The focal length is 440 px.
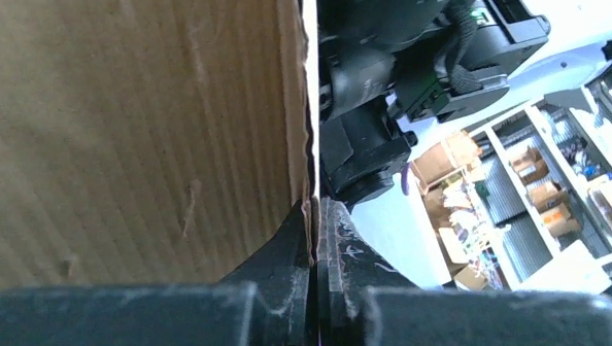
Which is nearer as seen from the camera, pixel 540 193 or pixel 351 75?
pixel 351 75

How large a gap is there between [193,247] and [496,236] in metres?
3.38

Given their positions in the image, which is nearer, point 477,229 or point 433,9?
point 433,9

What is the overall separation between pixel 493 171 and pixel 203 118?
386.2cm

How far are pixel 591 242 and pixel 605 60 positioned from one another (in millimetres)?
3333

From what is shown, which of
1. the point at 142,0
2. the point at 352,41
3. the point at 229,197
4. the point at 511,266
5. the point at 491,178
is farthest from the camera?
the point at 491,178

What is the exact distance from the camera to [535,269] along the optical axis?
10.347 ft

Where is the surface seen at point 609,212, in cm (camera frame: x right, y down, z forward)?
(212.9, 27.9, 299.2)

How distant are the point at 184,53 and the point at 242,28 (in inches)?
0.66

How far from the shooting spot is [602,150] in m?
3.21

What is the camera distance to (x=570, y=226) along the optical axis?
315.7 centimetres

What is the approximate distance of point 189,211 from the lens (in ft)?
0.47

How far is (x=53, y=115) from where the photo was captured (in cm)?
12.0

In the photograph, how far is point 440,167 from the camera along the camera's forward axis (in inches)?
132.37

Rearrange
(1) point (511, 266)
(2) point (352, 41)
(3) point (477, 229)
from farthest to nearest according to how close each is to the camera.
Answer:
1. (1) point (511, 266)
2. (3) point (477, 229)
3. (2) point (352, 41)

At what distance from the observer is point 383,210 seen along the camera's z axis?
2.354ft

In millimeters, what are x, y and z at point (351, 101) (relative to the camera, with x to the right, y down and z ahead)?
(22, -34, 206)

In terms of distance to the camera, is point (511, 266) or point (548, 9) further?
point (511, 266)

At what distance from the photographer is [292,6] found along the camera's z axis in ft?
0.32

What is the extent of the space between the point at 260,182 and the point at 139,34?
0.05 metres

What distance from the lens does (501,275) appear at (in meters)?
3.09

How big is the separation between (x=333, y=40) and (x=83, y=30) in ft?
0.32

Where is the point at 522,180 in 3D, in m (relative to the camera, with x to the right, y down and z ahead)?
(1.738, 0.061, 3.458)
